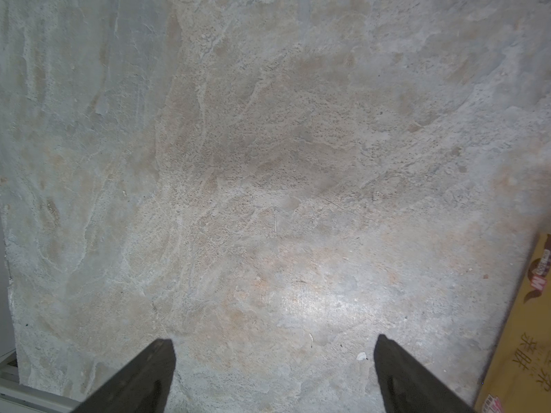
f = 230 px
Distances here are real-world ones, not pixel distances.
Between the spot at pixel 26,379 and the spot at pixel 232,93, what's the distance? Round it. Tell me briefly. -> Approximately 41 centimeters.
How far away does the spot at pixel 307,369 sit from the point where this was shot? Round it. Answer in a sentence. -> Its depth is about 21 centimeters.
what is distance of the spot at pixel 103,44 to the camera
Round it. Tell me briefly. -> Close to 21 centimeters.
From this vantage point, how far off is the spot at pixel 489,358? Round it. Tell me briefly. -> Maybe 18 centimeters.
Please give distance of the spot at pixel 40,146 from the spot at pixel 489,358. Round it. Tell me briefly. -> About 45 centimeters, straight-line.
